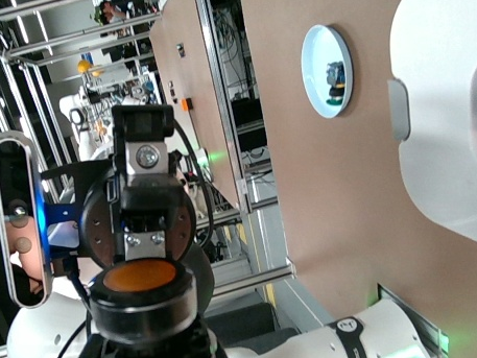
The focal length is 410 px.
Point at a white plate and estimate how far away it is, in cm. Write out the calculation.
Location: (324, 46)
Edge pixels: (327, 27), (327, 117)
Apparent size = 117 − 27 = 90 px
True size ≈ 17.4 cm
Distance = focal length × true size / apparent size = 410 × 17.4 / 90 = 79.3 cm
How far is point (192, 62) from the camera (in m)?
2.217
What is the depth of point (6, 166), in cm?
25.2
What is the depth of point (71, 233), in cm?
28.1
